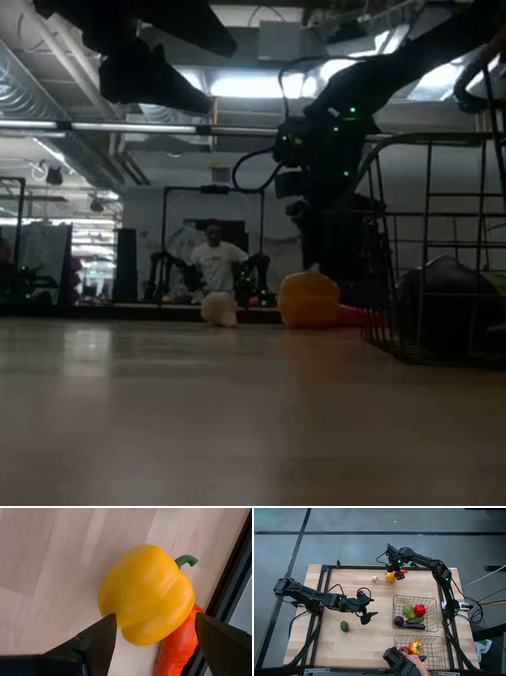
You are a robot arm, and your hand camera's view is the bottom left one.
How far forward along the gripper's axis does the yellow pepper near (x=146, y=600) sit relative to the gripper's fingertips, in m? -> Close to 0.014 m.
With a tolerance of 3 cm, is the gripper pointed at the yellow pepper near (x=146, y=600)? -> yes
